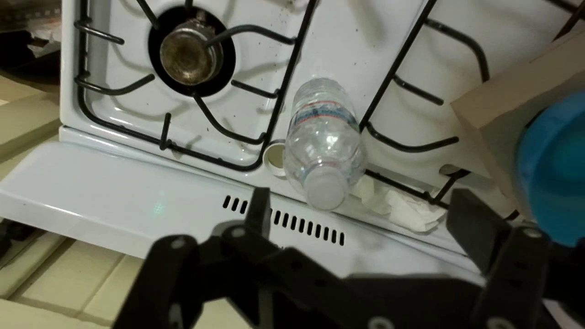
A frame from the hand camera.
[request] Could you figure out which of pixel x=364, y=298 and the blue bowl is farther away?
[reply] The blue bowl
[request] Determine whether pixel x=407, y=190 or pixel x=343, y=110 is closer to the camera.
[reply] Pixel x=343, y=110
